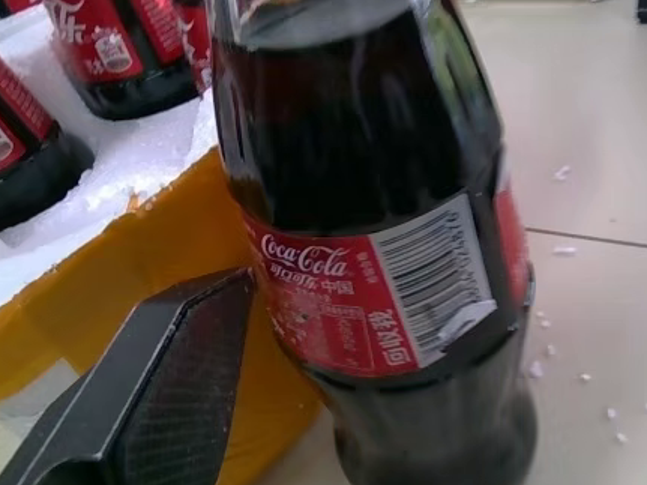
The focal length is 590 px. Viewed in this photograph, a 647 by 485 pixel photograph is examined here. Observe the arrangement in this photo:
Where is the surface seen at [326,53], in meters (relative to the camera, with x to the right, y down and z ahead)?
(0.001, -0.027, 0.086)

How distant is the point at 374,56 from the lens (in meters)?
0.086

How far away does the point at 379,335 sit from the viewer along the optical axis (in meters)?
0.103

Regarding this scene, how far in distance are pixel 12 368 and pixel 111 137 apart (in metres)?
0.126

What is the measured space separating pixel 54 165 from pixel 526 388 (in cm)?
16.8

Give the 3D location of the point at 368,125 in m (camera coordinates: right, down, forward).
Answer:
(0.007, -0.017, 0.088)

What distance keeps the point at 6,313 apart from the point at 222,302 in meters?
0.040

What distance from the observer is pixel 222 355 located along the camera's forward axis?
8.8 centimetres

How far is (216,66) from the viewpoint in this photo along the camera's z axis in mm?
98

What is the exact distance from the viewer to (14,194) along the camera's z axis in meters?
0.189

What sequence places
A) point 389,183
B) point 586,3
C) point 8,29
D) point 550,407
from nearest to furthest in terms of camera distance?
point 389,183, point 550,407, point 8,29, point 586,3

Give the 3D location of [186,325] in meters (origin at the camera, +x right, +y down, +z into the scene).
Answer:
(-0.017, 0.010, 0.076)

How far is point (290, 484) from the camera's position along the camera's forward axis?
17.9 centimetres

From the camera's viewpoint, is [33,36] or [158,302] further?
[33,36]

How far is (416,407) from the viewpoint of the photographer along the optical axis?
0.384 ft

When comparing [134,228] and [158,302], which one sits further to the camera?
[134,228]

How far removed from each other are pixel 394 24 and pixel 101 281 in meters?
0.069

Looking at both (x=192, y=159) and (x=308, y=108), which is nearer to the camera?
(x=308, y=108)

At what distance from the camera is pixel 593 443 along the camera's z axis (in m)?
0.165

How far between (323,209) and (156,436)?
0.042 meters

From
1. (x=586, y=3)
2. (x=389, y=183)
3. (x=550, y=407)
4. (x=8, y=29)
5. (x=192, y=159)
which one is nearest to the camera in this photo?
(x=389, y=183)

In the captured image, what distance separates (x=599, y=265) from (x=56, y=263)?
18.2 centimetres

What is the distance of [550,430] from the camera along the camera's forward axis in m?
0.171
